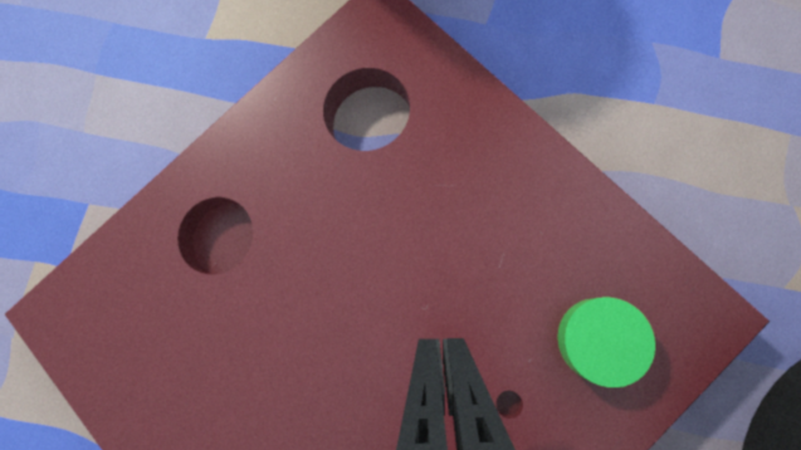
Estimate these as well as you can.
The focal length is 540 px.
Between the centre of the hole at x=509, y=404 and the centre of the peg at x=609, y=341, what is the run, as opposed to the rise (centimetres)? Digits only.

3.8

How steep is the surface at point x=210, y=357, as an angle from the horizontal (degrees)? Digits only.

0

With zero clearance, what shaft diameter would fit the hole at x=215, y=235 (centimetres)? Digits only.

3.0

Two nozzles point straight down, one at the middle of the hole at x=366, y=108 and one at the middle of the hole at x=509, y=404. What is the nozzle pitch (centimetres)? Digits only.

12.1

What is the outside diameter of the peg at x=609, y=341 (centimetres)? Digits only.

2.8

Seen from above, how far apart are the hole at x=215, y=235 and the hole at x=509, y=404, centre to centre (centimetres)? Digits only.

12.4

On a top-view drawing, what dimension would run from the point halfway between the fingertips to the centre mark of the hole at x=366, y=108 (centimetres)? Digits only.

9.3

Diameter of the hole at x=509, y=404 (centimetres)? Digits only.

0.9

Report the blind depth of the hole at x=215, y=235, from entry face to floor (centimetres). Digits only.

1.3

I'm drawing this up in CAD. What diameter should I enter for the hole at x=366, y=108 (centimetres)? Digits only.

3.5

